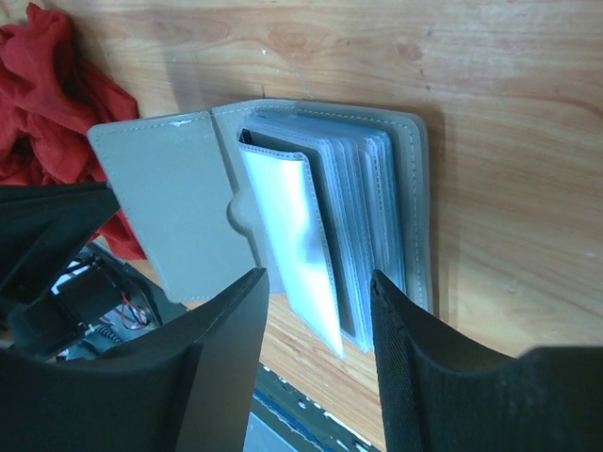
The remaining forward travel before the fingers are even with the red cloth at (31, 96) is 14.4 cm.
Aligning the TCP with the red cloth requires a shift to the left.
